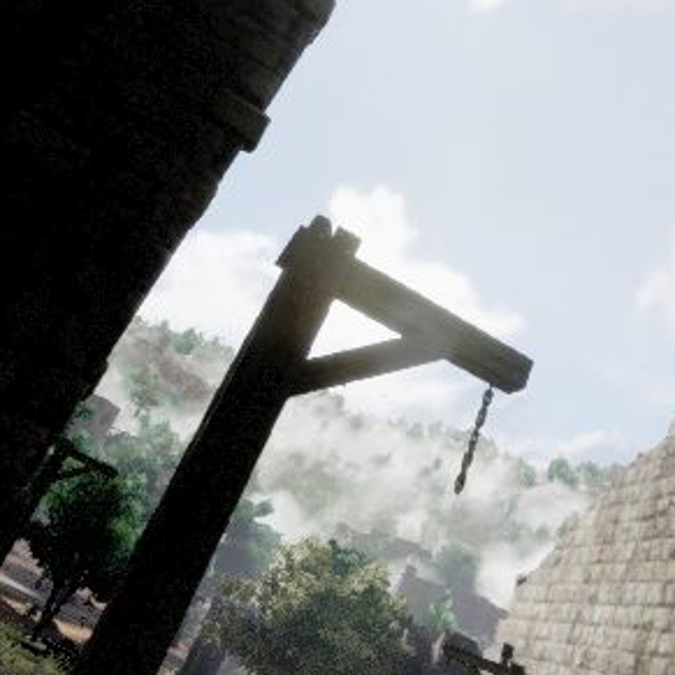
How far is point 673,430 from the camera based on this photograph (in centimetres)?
1750

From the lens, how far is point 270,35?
5.80m

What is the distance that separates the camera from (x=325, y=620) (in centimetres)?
2679

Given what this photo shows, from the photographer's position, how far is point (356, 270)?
4031 mm

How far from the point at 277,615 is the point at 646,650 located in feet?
49.5

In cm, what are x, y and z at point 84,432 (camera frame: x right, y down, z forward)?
(-1786, 635, 5907)

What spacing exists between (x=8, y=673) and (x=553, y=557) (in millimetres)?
20459

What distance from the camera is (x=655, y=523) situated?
1702cm

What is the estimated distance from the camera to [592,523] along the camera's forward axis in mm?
20053

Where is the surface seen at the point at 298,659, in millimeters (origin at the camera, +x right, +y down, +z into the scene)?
(-1043, 10700, 27554)

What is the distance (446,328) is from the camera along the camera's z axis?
414cm

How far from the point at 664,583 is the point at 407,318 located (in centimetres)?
1454

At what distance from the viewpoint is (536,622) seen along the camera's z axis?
2112 cm

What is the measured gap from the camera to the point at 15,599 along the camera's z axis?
5762cm

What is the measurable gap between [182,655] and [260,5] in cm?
6770

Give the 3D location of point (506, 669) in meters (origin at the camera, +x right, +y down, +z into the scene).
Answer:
(3.19, 5.90, 14.14)

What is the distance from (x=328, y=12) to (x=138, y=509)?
41.6m
